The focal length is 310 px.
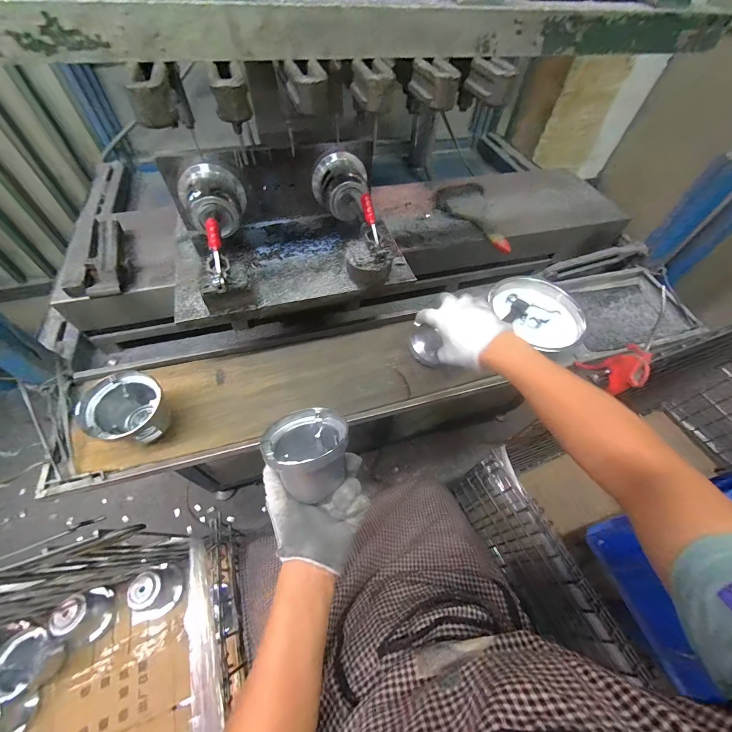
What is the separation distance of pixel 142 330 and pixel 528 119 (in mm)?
1824

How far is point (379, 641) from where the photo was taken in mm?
367

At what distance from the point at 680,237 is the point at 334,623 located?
978mm

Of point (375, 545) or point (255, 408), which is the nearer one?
point (255, 408)

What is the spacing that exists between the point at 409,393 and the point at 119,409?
1.387 feet

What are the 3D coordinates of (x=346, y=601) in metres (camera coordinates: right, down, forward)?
(-0.031, 0.372, 0.491)

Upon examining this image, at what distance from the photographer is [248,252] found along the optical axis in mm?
497

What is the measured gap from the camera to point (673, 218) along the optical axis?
2.081 ft

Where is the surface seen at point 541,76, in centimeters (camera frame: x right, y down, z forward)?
(74.7, -123.3, 132.9)

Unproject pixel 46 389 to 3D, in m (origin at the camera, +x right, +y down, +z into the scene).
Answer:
(-0.474, 0.035, 0.462)

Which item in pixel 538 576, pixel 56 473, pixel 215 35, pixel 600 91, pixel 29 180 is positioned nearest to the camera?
pixel 215 35

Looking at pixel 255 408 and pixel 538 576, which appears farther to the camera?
pixel 538 576

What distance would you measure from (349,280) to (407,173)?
814 millimetres

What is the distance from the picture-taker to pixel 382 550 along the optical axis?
0.576m

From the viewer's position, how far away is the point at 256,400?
0.504m

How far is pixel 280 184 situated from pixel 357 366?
1.047 feet

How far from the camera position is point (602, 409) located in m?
0.330

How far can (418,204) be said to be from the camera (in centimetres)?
69.8

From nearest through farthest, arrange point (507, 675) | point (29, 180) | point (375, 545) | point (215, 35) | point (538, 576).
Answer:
point (507, 675), point (215, 35), point (375, 545), point (538, 576), point (29, 180)

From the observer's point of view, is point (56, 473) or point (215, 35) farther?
point (56, 473)

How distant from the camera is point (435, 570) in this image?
501mm

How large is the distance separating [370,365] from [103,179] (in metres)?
0.901

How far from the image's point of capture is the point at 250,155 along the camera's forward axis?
1.498ft
